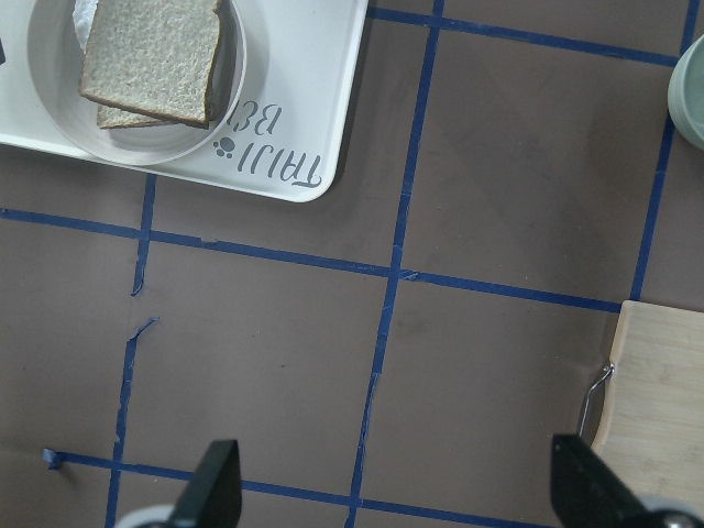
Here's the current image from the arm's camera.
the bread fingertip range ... 16.2 in
